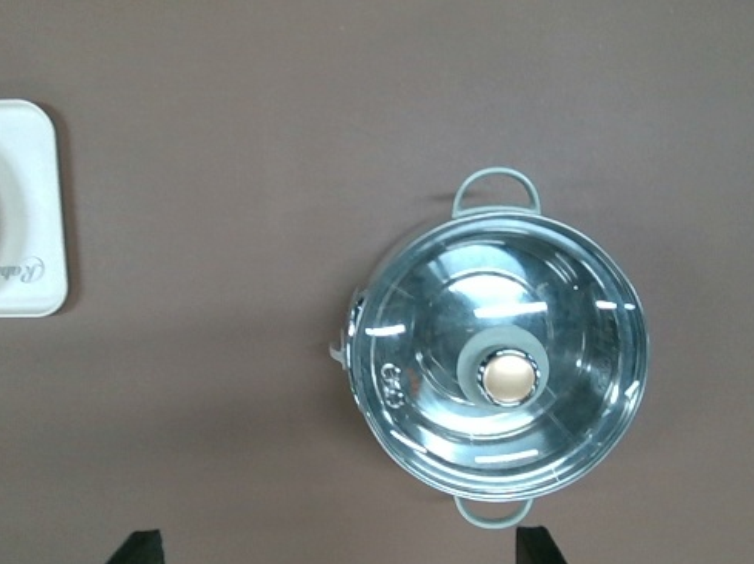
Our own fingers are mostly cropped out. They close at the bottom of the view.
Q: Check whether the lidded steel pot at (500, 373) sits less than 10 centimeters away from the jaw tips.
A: no
